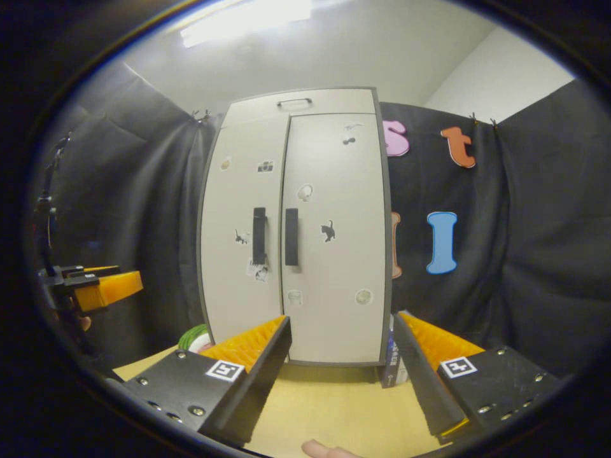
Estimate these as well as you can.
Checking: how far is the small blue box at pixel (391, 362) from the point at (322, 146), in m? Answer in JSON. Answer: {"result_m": 0.70}
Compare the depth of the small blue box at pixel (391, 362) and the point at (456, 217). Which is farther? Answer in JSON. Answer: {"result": "point at (456, 217)"}
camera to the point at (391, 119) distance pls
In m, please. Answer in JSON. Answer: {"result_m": 0.83}
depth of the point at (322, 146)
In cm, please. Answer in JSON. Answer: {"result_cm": 52}
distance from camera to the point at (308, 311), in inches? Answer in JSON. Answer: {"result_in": 19}
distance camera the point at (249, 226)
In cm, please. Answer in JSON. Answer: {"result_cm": 53}
